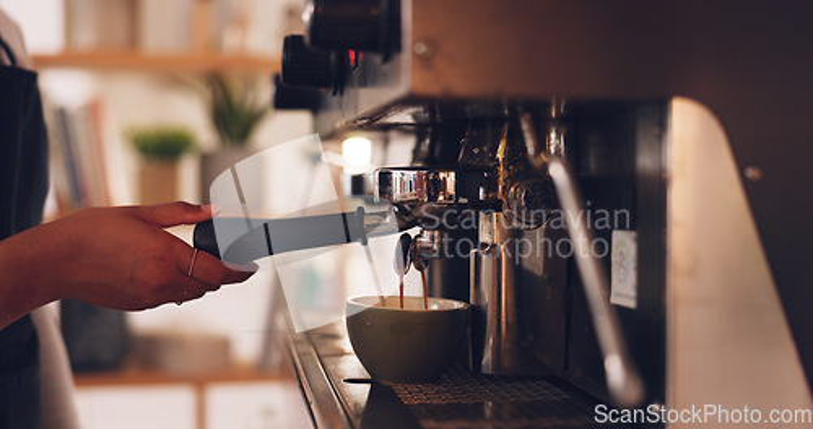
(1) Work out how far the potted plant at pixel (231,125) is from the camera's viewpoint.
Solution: around 2.007 m
